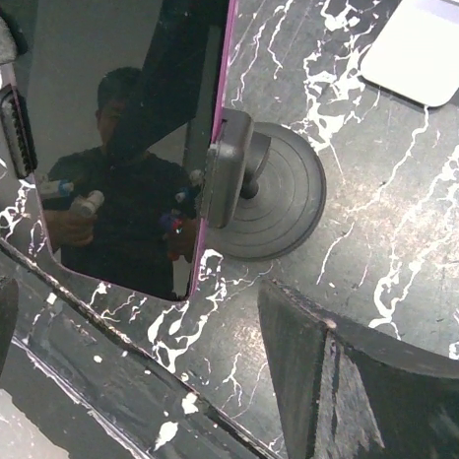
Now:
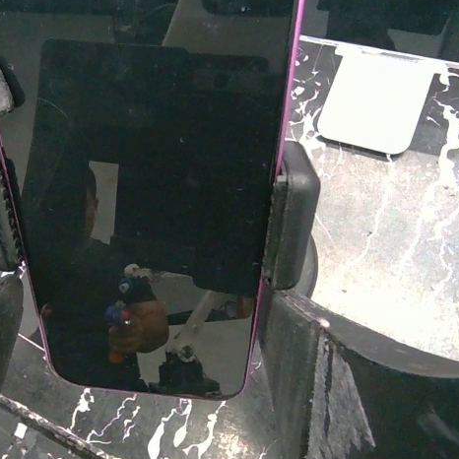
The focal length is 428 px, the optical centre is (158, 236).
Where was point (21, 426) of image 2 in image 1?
[52, 295]
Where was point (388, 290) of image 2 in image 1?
[384, 239]
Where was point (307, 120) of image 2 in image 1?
[353, 57]
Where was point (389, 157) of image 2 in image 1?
[426, 108]
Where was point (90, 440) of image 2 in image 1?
[103, 316]
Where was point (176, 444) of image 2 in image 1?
[171, 333]
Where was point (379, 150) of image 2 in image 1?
[418, 100]
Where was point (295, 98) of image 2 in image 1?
[347, 31]
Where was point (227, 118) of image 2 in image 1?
[169, 113]
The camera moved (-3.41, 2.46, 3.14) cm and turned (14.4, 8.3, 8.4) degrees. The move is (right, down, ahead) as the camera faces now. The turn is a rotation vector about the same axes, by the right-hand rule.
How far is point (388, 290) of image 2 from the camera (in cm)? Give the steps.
Match in image 1: (384, 239)
Lens distortion: small
With the camera's turn undone = (384, 239) rotated by (-14.4, -8.3, -8.4) degrees = (320, 317)
Shift in x = 320 - 388 = -68 px
Pixels from centre = 320 - 158 = 162 px
Depth = (focal length · move right - pixels from centre · move ahead) / shift = (428 · (-3.41) - 162 · 3.14) / (-68) = (-1459.48 - 508.68) / (-68) = -1968.16 / (-68) = 28.9 cm
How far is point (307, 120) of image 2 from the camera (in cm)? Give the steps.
Match in image 1: (353, 57)
Lens distortion: small
With the camera's turn undone = (353, 57) rotated by (-14.4, -8.3, -8.4) degrees = (254, 160)
Shift in x = 254 - 307 = -53 px
Pixels from centre = 254 - 158 = 96 px
Depth = (focal length · move right - pixels from centre · move ahead) / shift = (428 · (-3.41) - 96 · 3.14) / (-53) = (-1459.48 - 301.44) / (-53) = -1760.92 / (-53) = 33.2 cm
